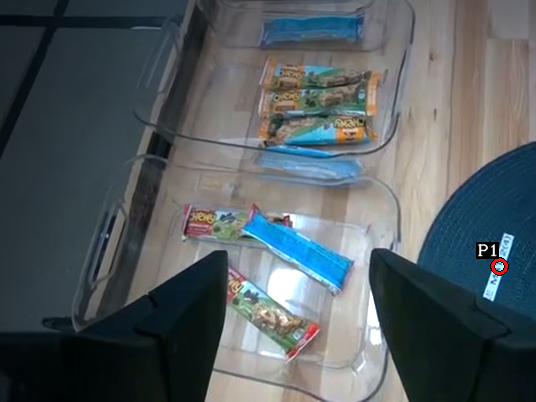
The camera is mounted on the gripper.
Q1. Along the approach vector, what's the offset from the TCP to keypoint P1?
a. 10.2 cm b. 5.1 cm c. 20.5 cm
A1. c

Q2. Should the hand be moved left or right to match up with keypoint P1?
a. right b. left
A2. a

